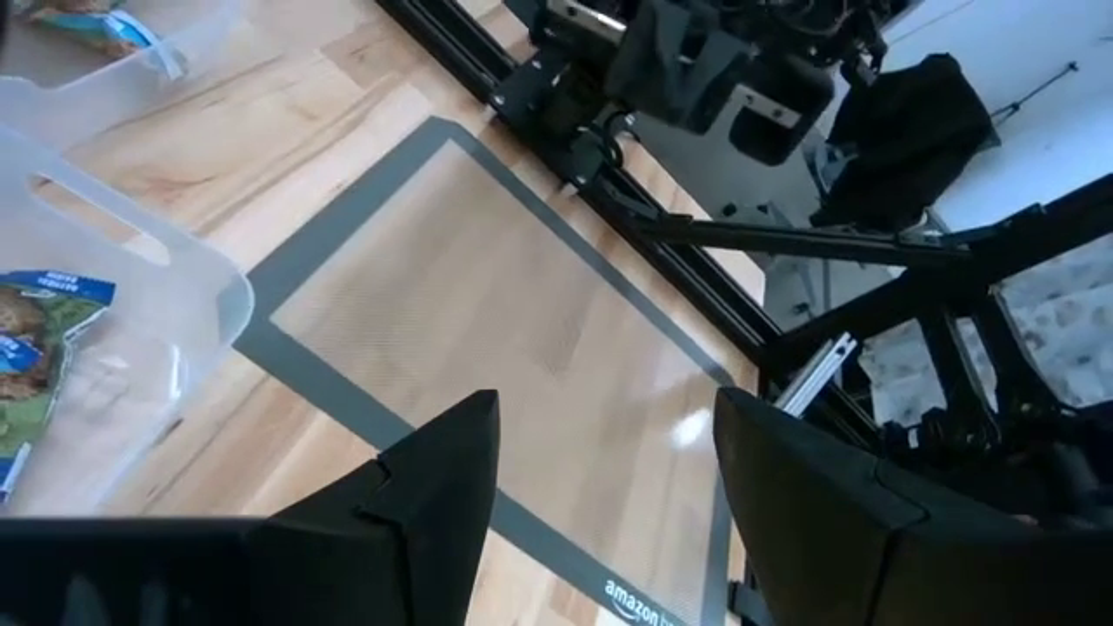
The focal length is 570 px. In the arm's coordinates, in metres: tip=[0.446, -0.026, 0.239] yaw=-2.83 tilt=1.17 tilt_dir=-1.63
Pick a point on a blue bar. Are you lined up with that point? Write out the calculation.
Blue bar: pixel (32, 339)
Where the gripper would land if lowered vertically: (244, 616)
Gap right in the image: about -0.120 m
Gap up in the image: about 0.084 m
Image right, in the arm's axes = (cos(yaw), sin(yaw)) = (cos(-2.83), sin(-2.83)) = (-0.952, -0.307)
Image up, in the arm's axes = (-sin(yaw), cos(yaw)) = (0.307, -0.952)
Move = gap right * image right + gap up * image up = -0.120 * (-0.952, -0.307) + 0.084 * (0.307, -0.952) = (0.140, -0.043) m
Goal = tip + move = (0.446, -0.026) + (0.140, -0.043) = (0.586, -0.069) m
Length of the move = sqrt(0.140^2 + (-0.043)^2) = 0.146 m
Lined up (within 0.02 m)? 0.146 >= 0.02, so no
